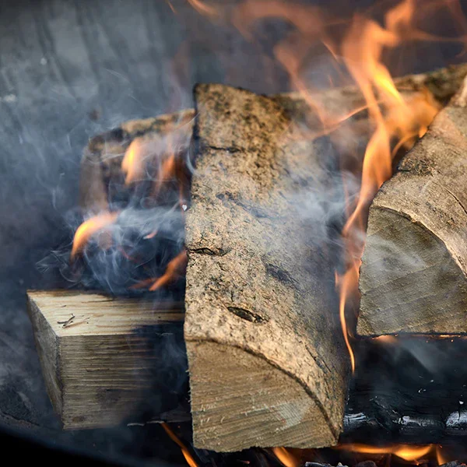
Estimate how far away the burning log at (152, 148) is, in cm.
221.1
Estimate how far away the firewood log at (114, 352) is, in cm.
209.1
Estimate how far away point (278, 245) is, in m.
2.055
